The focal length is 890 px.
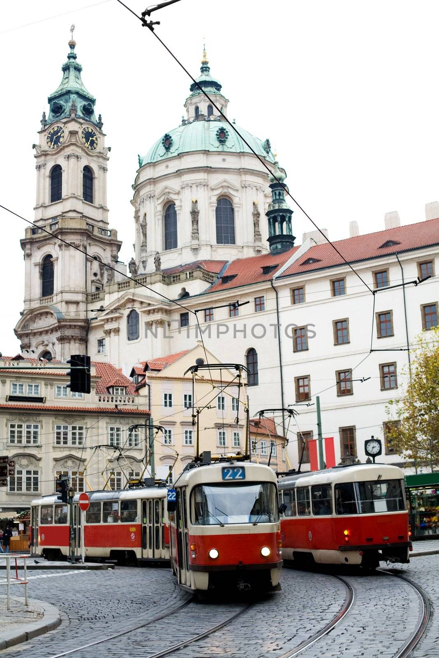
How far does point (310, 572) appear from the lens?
23.0 meters

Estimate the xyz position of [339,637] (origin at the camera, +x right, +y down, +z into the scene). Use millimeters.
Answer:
(1490, 3838, 11070)

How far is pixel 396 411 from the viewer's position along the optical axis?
5722 cm

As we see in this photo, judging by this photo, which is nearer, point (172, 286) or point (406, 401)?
point (406, 401)

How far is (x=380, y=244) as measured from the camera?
210ft

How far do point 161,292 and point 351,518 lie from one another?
5944 centimetres

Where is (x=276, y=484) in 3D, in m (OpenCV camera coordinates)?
(1.08, 2.94, 16.86)

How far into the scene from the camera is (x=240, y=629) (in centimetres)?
1229

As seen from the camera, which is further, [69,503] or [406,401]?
[406,401]

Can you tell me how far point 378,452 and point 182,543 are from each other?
23.7m

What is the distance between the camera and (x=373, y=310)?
2093 inches

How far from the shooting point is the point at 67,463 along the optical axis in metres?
53.0

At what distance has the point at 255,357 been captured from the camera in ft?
223

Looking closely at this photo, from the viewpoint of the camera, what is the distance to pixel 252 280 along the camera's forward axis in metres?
72.2

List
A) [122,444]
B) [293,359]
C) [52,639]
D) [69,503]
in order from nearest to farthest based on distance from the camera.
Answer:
[52,639], [69,503], [122,444], [293,359]

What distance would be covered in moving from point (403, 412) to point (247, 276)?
29.6 metres

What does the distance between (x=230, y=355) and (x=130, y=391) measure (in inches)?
520

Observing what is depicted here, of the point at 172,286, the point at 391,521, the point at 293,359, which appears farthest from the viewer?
the point at 172,286

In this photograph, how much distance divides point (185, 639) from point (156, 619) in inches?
97.4

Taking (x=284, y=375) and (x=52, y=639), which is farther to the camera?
(x=284, y=375)

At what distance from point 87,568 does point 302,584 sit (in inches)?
453

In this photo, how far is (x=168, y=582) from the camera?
21.9 m

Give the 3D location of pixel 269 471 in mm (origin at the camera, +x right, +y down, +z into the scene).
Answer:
(938, 2680, 16766)
